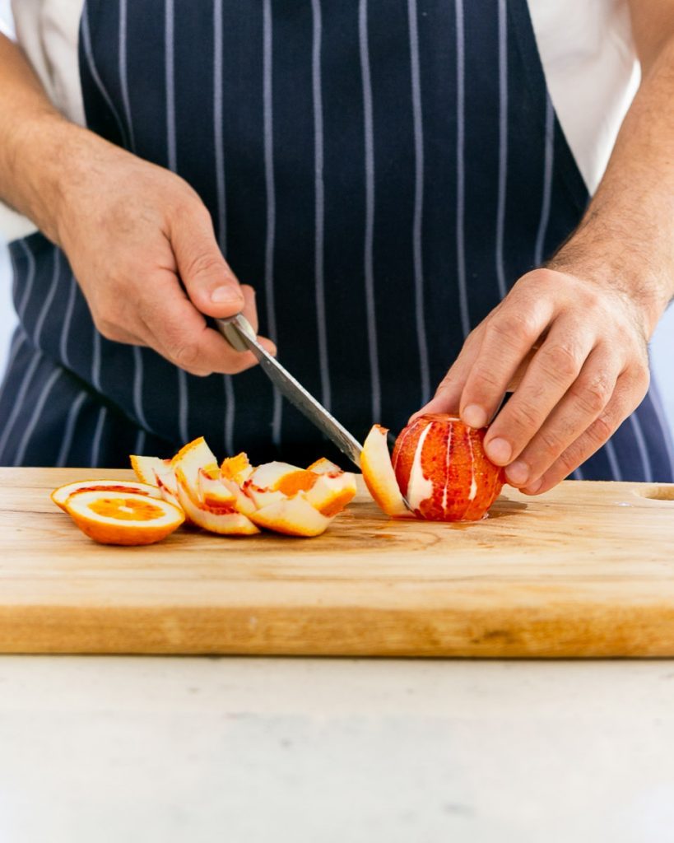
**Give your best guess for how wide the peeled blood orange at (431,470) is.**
In reality, the peeled blood orange at (431,470) is 6.4 centimeters wide.

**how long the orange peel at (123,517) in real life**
In real life, the orange peel at (123,517) is about 6.4 centimeters long.

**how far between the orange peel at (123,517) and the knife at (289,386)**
As the crow flies, the orange peel at (123,517) to the knife at (289,386) is 16.4 centimeters.

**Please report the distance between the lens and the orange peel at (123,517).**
The orange peel at (123,517) appears at a camera distance of 86.2 centimeters.

